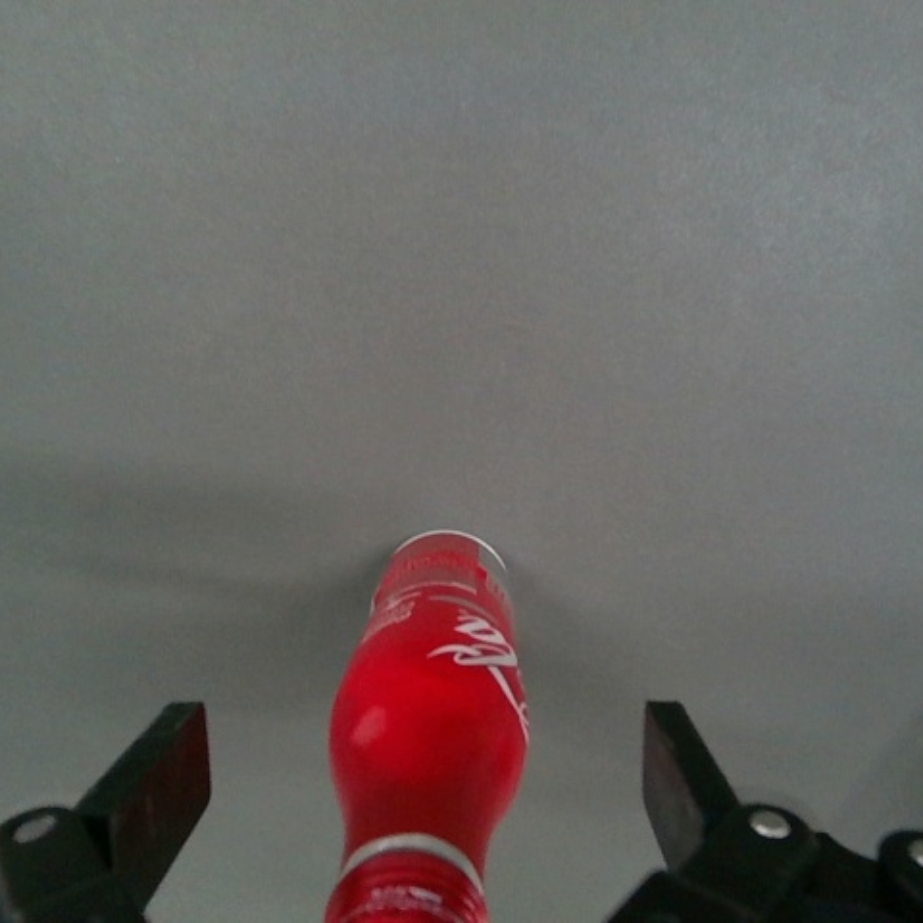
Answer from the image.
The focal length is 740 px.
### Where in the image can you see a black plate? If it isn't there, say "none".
none

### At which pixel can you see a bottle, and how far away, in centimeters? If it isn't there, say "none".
(425, 723), 17.2 cm

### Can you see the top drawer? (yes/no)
no

